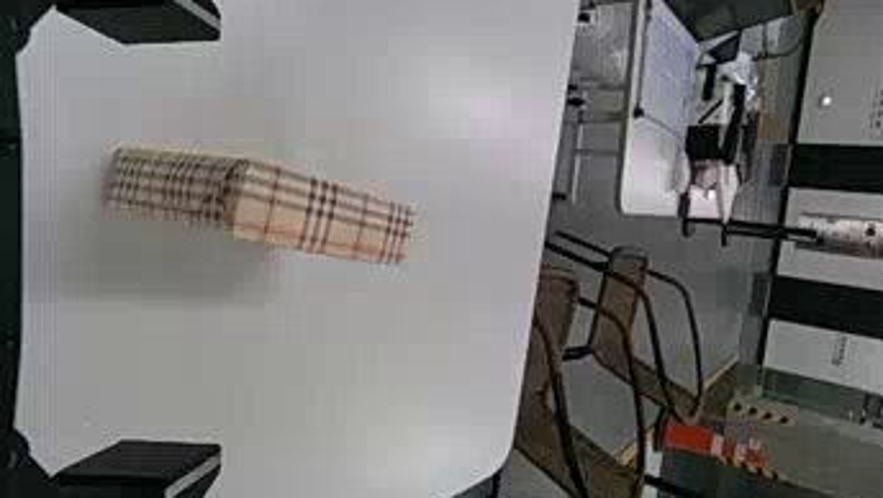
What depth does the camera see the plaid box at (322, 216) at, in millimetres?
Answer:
244mm or so.
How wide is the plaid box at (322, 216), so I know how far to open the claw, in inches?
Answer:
My estimate is 1.2in.
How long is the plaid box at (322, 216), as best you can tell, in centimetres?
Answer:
Around 14.6cm, longest side.
